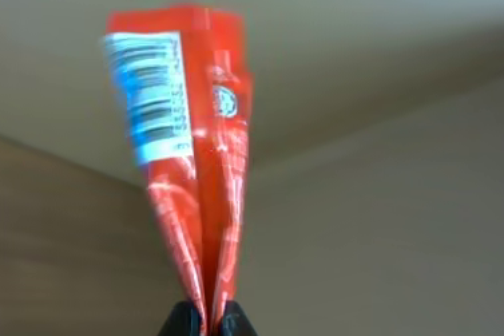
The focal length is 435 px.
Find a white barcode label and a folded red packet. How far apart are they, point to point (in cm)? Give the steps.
White barcode label: pixel (148, 97), depth ≈ 9.5 cm
Folded red packet: pixel (187, 150), depth ≈ 9.3 cm
Gap in the image plane ≈ 1.4 cm
Depth gap = 9.5 - 9.3 = 0.2 cm
Straight-line distance = sqrt(gap in the image plane^2 + depth gap^2) = sqrt(1.4^2 + 0.2^2) = 1.4 cm
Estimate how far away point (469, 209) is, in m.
0.55
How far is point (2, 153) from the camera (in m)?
0.46
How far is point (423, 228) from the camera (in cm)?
57.0
